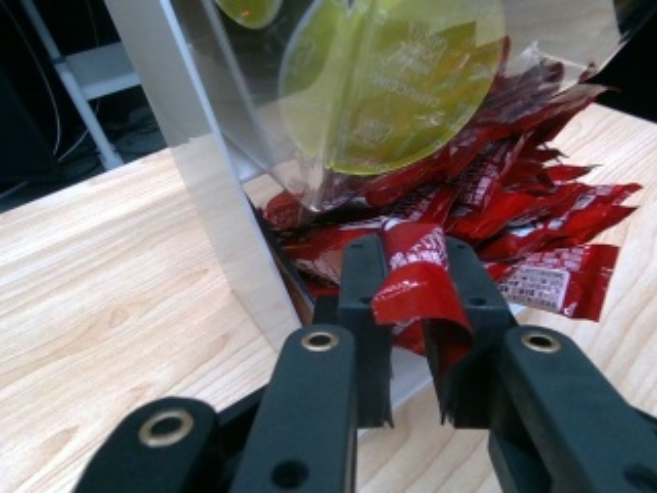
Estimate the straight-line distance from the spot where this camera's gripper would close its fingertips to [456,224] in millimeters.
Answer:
41

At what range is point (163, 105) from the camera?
0.176 m

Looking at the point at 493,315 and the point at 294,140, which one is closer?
the point at 493,315

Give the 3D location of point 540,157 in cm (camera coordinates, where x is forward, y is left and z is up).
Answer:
(16.6, -8.2, 3.4)

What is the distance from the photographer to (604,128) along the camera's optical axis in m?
0.358

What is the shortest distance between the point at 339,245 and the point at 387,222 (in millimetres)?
14

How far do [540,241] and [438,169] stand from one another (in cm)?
4.9

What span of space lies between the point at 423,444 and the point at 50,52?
1.619 metres

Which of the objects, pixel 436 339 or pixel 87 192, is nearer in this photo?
pixel 436 339

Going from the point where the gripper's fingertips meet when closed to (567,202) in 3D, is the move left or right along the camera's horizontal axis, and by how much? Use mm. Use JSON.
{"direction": "right", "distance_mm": 71}

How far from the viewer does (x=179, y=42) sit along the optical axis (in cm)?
11.5

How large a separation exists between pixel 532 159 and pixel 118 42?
6.110ft

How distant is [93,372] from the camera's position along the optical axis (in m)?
0.249

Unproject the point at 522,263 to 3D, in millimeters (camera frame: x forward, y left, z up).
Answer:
(145, -65, -6)

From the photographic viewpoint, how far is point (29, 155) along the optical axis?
4.513 ft

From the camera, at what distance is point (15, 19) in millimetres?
1423

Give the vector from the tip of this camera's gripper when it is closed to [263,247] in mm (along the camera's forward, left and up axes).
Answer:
(34, 38, 7)

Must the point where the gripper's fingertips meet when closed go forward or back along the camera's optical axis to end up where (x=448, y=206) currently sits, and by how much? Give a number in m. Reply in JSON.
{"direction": "forward", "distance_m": 0.022}

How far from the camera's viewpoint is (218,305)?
27.3 centimetres

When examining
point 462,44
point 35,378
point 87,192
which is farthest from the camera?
point 87,192

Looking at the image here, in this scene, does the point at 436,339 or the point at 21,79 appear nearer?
the point at 436,339

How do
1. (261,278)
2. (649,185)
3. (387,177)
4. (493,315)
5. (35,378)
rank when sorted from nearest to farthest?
(493,315)
(387,177)
(261,278)
(35,378)
(649,185)

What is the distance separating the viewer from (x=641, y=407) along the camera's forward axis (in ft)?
0.629

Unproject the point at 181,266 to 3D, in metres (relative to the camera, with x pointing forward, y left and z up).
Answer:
(0.303, 0.097, -0.013)

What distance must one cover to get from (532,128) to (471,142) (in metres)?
0.025

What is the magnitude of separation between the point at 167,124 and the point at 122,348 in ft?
0.455

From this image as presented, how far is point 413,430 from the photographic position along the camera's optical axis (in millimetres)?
200
